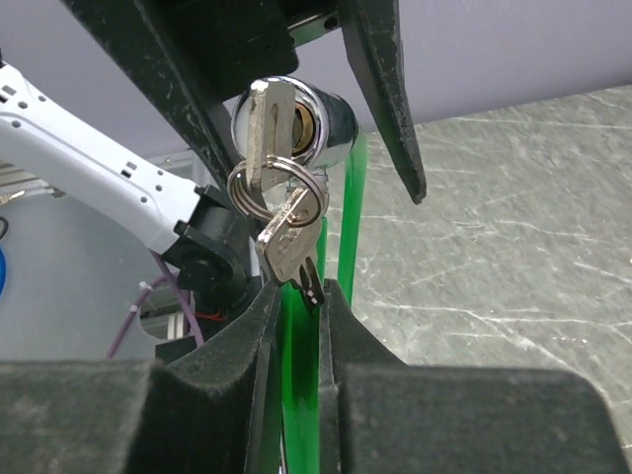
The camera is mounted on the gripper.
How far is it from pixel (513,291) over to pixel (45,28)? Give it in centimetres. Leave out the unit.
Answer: 65.4
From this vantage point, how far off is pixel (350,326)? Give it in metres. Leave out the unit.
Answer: 0.099
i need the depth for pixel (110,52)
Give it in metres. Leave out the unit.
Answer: 0.125
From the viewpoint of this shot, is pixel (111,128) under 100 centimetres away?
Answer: yes
